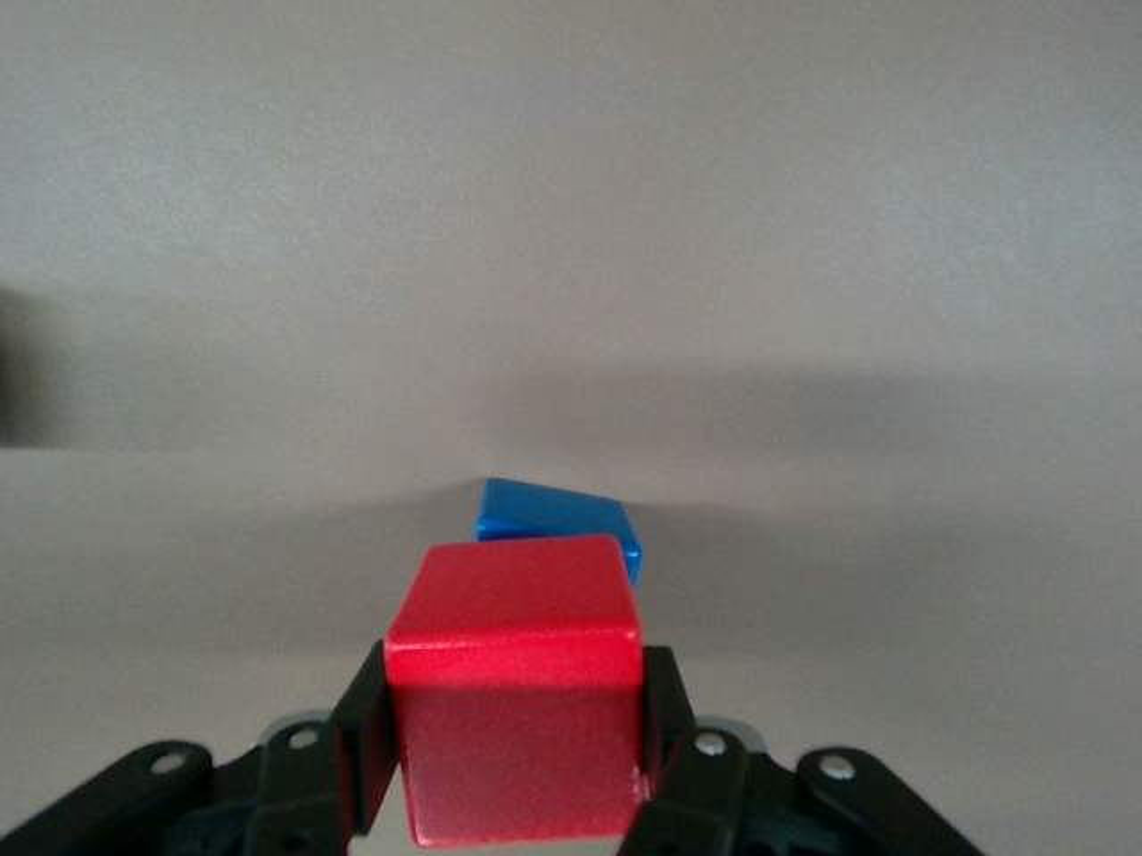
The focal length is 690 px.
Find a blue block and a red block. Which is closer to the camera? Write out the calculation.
Blue block: at (557, 521), depth ~ 22.1 cm
Red block: at (520, 685), depth ~ 13.7 cm
Comparison: 13.7 < 22.1
Closer to the camera: red block
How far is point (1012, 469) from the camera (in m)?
0.260
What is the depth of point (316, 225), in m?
0.228
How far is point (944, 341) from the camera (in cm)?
24.8
